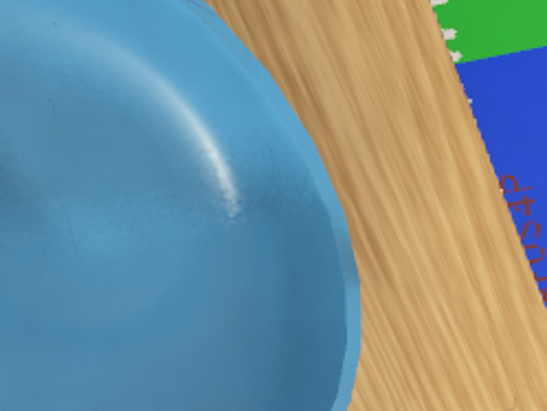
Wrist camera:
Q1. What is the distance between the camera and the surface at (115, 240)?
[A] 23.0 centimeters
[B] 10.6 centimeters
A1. [A] 23.0 centimeters

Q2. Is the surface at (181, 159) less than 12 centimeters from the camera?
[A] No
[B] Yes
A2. [A] No

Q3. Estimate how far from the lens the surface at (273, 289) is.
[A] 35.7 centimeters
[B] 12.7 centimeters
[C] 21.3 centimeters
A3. [C] 21.3 centimeters

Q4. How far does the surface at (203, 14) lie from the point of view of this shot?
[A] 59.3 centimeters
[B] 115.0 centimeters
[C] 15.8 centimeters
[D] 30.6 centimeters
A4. [C] 15.8 centimeters

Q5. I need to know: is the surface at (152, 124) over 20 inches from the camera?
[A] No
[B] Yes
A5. [A] No

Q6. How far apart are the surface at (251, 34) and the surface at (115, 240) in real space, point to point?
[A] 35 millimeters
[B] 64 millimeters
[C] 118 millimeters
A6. [B] 64 millimeters

